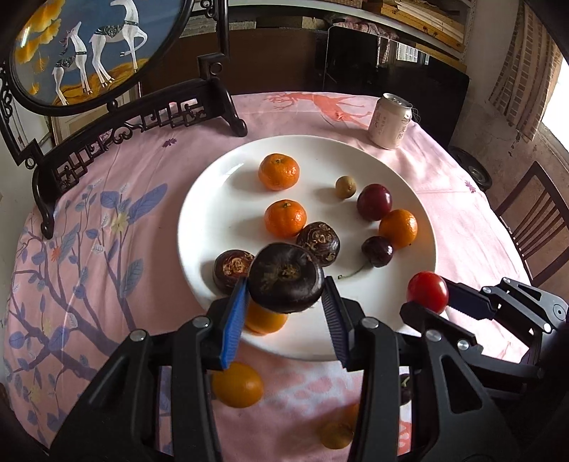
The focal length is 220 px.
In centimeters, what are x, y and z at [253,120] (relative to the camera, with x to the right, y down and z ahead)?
(-5.7, -18.9, 35.9)

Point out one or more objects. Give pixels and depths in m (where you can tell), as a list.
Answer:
- dark water chestnut (286, 277)
- plum (374, 202): 0.209 m
- dark cherry (377, 251): 0.183 m
- white plate (213, 199): 0.218 m
- small longan (345, 186): 0.233 m
- drink can (389, 121): 0.295 m

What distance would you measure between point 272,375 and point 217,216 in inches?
6.17

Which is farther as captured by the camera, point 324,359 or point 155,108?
point 155,108

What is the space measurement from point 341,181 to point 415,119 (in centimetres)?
112.6

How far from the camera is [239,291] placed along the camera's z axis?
0.103 m

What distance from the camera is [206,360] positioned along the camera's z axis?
0.205 ft

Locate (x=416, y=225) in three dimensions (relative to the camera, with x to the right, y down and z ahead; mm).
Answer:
(131, 0, 189)

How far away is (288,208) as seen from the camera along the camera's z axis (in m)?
0.194

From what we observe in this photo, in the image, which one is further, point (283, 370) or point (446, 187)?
point (446, 187)

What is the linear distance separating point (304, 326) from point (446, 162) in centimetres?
39.2

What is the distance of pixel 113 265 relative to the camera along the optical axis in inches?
7.06

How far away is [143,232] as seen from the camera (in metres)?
0.200

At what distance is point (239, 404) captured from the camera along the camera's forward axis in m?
0.109

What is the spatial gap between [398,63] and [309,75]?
1.616 m

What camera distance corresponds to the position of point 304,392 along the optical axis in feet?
0.441

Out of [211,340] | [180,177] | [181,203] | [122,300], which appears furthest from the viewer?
[180,177]

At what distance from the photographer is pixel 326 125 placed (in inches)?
14.30
